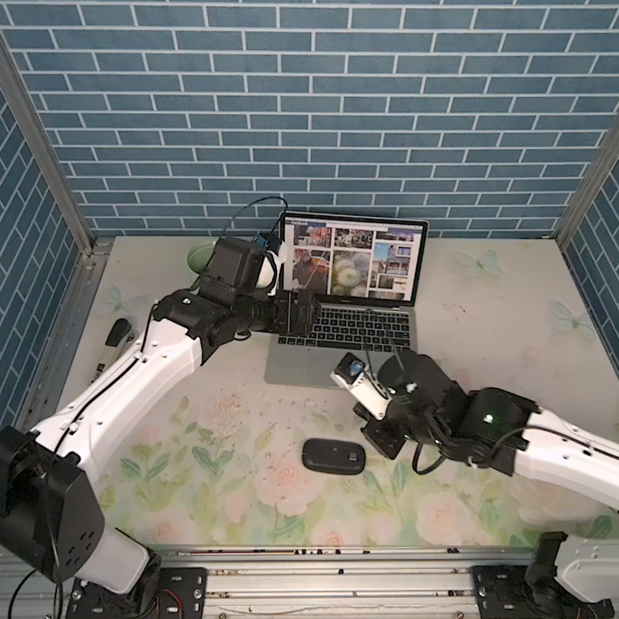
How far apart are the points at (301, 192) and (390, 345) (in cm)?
40.9
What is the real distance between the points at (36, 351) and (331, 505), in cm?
68.0
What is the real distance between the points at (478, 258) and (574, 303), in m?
0.232
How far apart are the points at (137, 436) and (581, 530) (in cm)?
78.0
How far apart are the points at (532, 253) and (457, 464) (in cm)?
60.3
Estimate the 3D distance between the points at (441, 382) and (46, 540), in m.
0.419
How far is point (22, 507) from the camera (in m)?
0.450
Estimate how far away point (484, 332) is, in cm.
106.0
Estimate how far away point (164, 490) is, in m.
0.858
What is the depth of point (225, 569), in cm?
78.4
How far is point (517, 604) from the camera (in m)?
0.738
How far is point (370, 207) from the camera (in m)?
1.193
